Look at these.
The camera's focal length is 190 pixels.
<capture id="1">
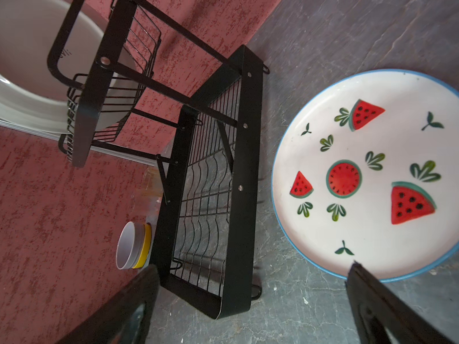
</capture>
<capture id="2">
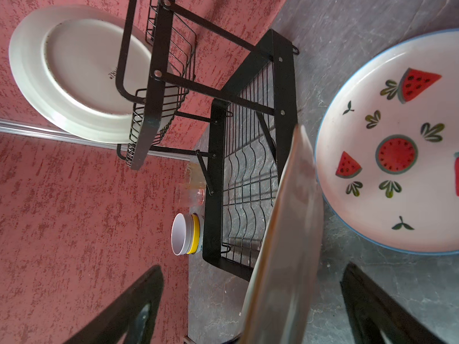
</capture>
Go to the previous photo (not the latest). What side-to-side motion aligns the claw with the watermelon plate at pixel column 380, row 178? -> right: 5.2 inches
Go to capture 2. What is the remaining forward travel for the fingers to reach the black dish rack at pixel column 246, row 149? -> ~14.6 inches
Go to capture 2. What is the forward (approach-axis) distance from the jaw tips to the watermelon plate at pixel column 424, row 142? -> ~4.7 inches
